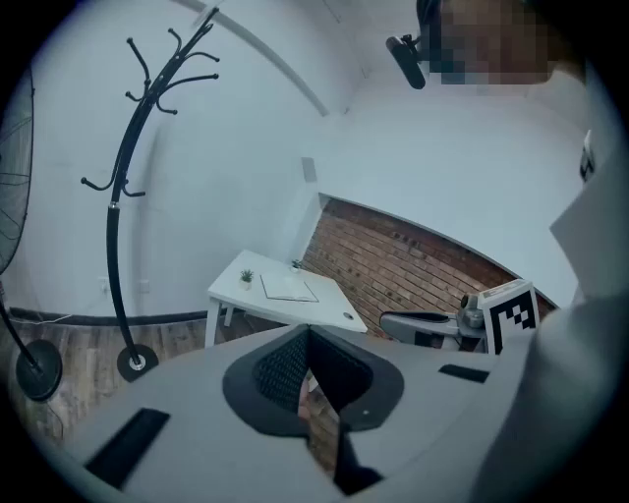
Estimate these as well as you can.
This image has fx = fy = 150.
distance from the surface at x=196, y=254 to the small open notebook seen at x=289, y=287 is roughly 0.707 metres
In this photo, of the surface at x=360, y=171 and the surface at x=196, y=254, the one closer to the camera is the surface at x=196, y=254.
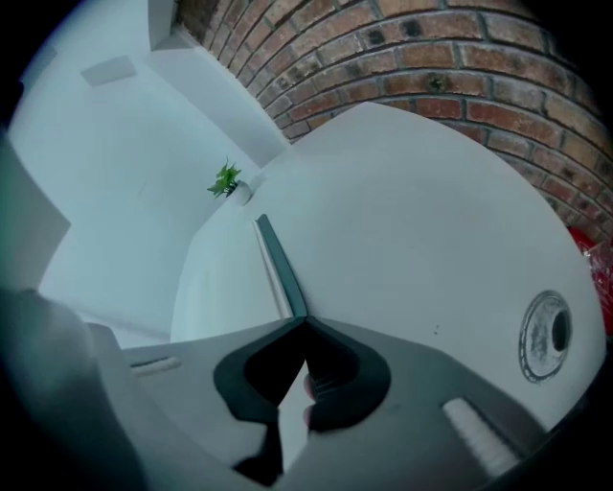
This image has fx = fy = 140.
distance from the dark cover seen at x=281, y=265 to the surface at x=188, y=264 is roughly 0.470 metres
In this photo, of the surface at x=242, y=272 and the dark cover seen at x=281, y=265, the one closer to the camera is the dark cover seen at x=281, y=265.
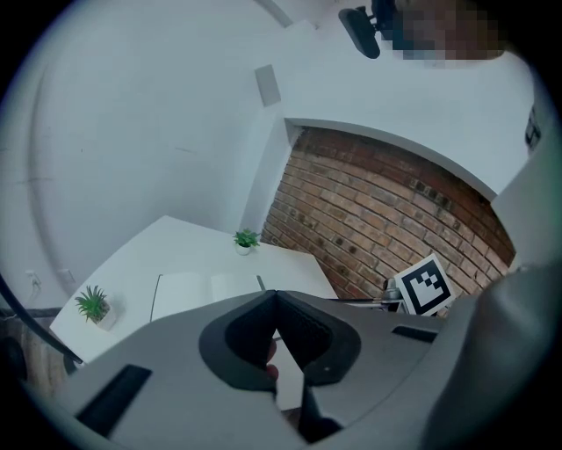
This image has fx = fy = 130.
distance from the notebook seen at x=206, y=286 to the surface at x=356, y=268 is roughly 0.646 metres
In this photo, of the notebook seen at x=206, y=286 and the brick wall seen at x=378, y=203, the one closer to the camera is the notebook.
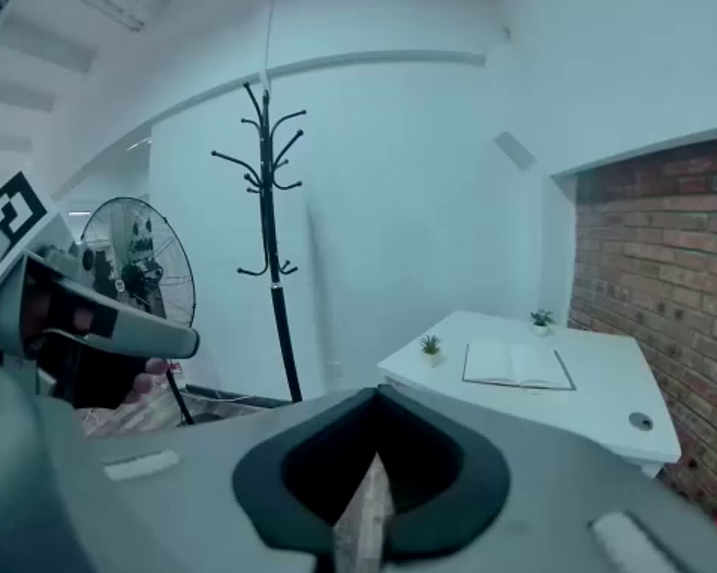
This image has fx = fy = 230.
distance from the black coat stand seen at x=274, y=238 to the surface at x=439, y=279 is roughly 0.818 metres
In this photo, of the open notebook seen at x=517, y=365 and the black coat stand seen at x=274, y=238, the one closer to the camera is the open notebook.
